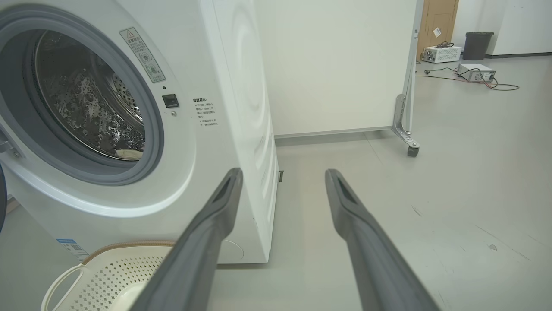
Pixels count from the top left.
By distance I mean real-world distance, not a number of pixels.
how far away is the spot at (x=335, y=132) from the spot at (x=302, y=86)
Reply in plain English. -> Best guess: 29 cm.
What's the range from the camera to the spot at (x=112, y=222)? Reply in plain English. -> Somewhere near 51 cm.
Estimate, in the real 3D scene, the distance from the spot at (x=174, y=192) to the spot at (x=51, y=264). Reply in plain English. -> I get 64 cm.
Estimate the camera's range to the spot at (x=51, y=264). Reply in plain English. -> Estimated at 68 cm.
Depth estimate for the spot at (x=302, y=86), please. Reply in plain English. -> Somewhere near 98 cm.
Quick one: the spot at (x=335, y=132) or the spot at (x=174, y=192), which is farther out from the camera? Reply in plain English. -> The more distant is the spot at (x=335, y=132).
The spot at (x=376, y=266) is how far from the camera? Reply in plain English. -> Approximately 7 cm.
